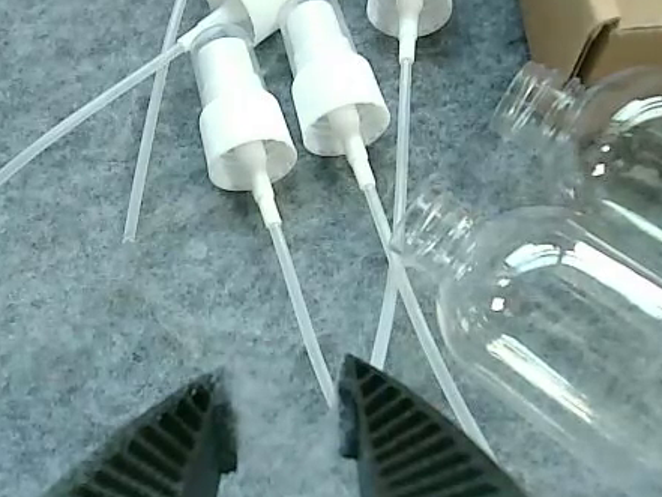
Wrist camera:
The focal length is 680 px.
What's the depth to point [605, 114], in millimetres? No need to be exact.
162 millimeters
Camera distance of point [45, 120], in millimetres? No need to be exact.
186 millimeters
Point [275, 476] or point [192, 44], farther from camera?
point [192, 44]
